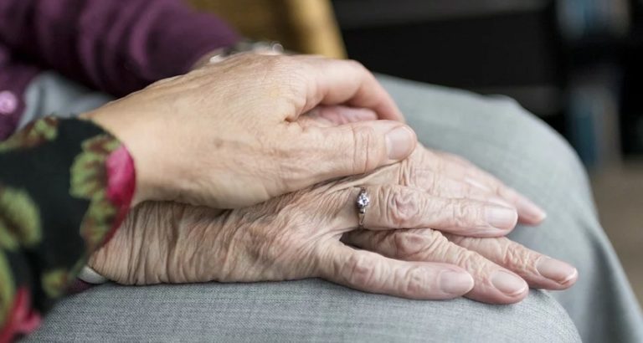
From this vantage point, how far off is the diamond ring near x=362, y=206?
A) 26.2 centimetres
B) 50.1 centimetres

B

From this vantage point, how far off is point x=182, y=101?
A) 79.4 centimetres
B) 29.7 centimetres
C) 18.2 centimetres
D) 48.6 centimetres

D

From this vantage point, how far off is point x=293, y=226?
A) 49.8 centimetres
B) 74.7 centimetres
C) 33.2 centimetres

A

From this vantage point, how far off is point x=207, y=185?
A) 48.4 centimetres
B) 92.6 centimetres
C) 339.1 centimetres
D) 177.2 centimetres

A

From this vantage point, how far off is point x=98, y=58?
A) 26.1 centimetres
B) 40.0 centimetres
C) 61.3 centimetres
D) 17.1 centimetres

C

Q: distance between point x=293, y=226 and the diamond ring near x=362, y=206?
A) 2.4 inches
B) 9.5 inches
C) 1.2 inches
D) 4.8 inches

C

